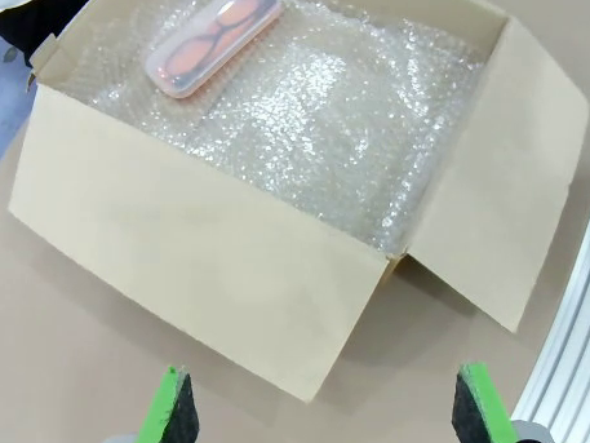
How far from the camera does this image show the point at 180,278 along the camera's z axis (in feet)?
1.15

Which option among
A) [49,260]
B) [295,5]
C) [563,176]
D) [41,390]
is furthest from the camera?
[295,5]

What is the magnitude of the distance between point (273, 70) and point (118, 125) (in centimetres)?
17.8

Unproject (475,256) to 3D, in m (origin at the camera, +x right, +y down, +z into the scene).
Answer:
(0.128, 0.024, 0.315)

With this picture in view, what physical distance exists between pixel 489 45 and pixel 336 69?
0.15 m

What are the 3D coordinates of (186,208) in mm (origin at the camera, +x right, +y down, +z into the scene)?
(-80, -10, 340)

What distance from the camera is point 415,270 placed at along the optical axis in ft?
1.33

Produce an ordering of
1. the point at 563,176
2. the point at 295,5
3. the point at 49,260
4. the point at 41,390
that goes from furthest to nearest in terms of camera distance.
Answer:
the point at 295,5 → the point at 49,260 → the point at 41,390 → the point at 563,176

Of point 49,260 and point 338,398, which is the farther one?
point 49,260

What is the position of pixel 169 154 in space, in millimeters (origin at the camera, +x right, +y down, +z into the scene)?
(-93, -50, 339)

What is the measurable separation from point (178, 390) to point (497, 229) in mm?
277

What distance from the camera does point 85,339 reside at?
1.330 feet

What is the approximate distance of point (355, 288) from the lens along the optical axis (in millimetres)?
310

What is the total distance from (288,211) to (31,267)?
0.965ft

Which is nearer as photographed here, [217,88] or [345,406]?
[345,406]

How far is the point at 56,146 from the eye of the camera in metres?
0.37

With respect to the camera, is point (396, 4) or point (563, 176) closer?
point (563, 176)

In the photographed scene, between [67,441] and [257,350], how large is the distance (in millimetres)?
224

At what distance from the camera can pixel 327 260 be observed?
1.027ft

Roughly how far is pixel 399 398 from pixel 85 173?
12.83 inches

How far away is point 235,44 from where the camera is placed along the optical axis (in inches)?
17.75

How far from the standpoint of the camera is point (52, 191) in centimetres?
38.2

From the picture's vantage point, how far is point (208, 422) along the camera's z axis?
37.7 cm
